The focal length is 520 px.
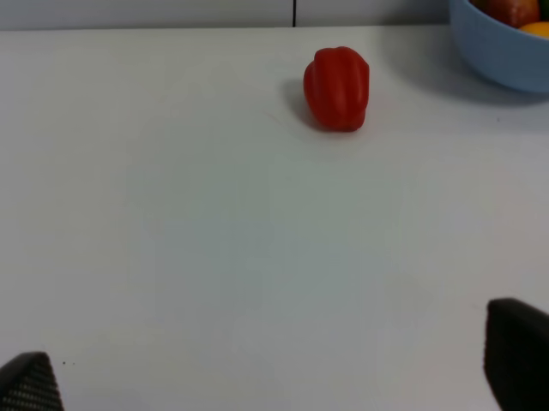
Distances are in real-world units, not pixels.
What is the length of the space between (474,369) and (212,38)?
48.6cm

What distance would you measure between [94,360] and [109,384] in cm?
2.3

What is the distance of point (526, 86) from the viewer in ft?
1.79

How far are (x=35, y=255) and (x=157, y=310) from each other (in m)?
0.12

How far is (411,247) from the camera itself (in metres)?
0.45

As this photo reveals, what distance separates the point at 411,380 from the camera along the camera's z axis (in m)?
0.38

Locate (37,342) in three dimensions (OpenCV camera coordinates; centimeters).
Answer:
(-17.9, 10.6, 39.9)

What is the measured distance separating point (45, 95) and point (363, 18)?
0.39m

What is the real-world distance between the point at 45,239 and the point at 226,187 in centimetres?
16.7

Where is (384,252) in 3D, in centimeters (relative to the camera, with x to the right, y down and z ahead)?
(9.6, 4.3, 45.1)

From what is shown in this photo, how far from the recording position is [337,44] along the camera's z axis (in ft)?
2.13

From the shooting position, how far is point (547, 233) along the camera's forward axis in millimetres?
463

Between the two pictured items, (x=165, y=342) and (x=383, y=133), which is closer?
(x=165, y=342)

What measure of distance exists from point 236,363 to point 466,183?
10.92 inches

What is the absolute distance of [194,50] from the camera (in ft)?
2.12

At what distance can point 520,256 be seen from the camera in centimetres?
44.8

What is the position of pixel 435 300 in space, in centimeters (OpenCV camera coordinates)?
(13.0, 7.8, 42.1)

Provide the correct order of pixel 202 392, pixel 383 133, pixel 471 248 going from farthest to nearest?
1. pixel 383 133
2. pixel 471 248
3. pixel 202 392

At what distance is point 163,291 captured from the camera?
0.43 metres

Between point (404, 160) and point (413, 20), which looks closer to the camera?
point (404, 160)

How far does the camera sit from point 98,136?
0.55 m

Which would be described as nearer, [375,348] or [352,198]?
[375,348]

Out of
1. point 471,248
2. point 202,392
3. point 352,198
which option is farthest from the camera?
point 352,198
